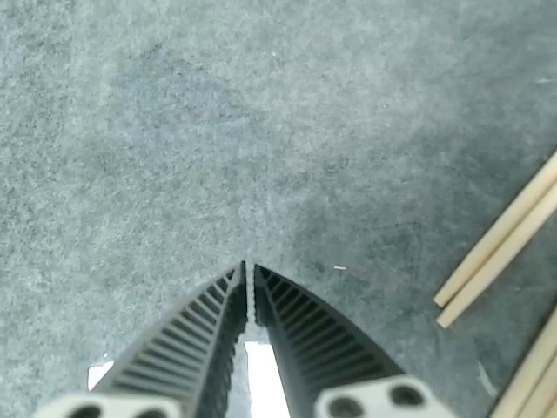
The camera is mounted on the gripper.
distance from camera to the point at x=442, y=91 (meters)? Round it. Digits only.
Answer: 0.15
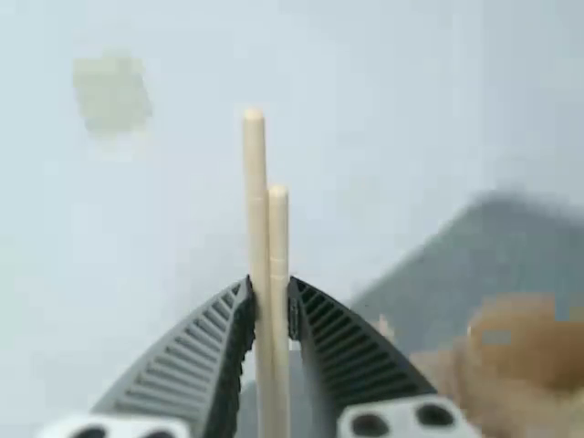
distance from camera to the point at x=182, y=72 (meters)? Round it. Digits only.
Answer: 0.37
